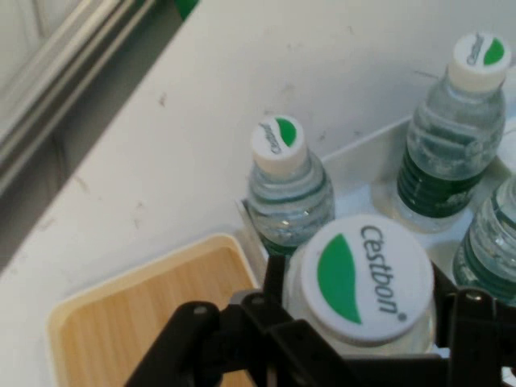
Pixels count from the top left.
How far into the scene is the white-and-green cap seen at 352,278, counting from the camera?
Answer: 147 millimeters
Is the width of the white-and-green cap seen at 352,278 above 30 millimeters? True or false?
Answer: True
